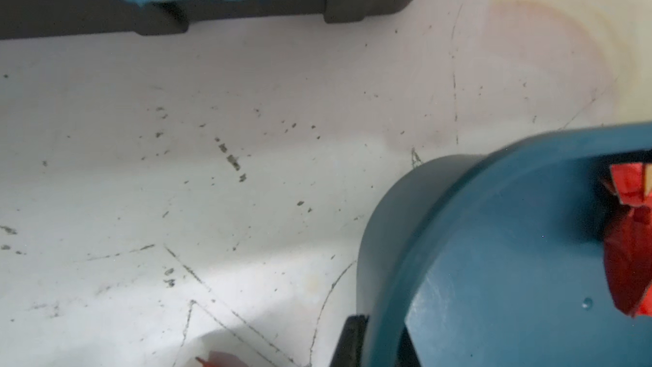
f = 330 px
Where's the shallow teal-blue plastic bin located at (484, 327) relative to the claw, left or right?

right

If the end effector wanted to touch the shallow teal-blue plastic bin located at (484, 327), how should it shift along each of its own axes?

right: 0.050 m / down: 0.046 m / forward: 0.036 m

